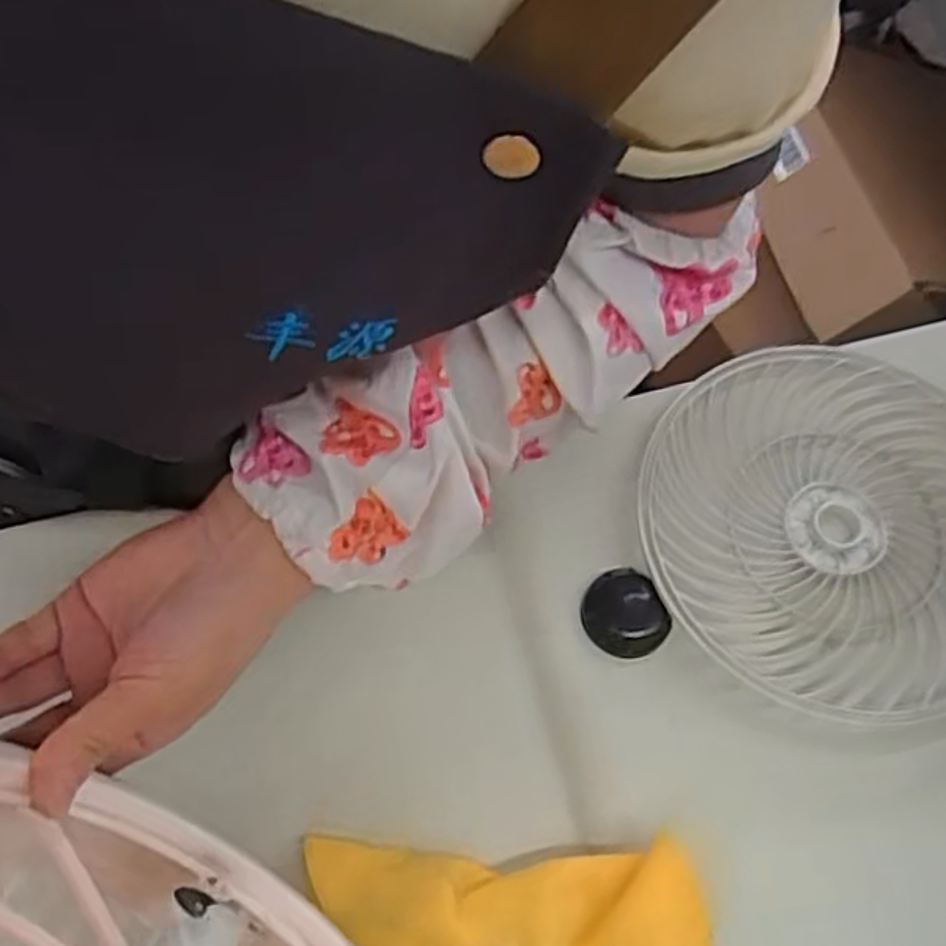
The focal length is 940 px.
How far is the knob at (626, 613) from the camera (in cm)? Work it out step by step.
Endpoints: (579, 616), (671, 616)
Actual span ≈ 4.1 cm
Apparent span = 671 - 579 = 92 px
Distance = focal length * actual span / apparent span = 940 * 4.1 / 92 = 41.9 cm
